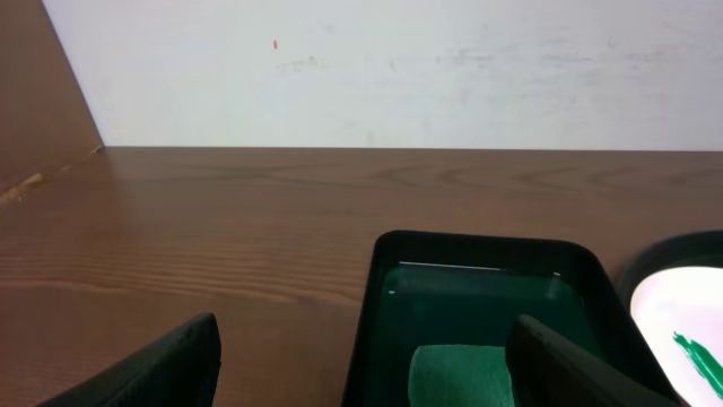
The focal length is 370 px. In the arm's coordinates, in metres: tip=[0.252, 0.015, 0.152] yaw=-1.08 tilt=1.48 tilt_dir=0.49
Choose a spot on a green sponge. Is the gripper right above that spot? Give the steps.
Green sponge: at (459, 379)
Going straight down, the gripper lands: below the image
Error right in the image ≈ 0.056 m
Error up in the image ≈ 0.072 m
Image right, in the arm's axes = (cos(yaw), sin(yaw)) = (cos(-1.08), sin(-1.08)) = (0.471, -0.882)
Image up, in the arm's axes = (-sin(yaw), cos(yaw)) = (0.882, 0.471)
Move = error right · image right + error up · image up = 0.056 · (0.471, -0.882) + 0.072 · (0.882, 0.471) = (0.090, -0.015) m
Target = tip + move = (0.252, 0.015) + (0.090, -0.015) = (0.342, 0.000) m
Distance to move = √(0.090² + (-0.015)²) = 0.091 m
Lined up (within 0.02 m)? 0.091 ≥ 0.02, so no
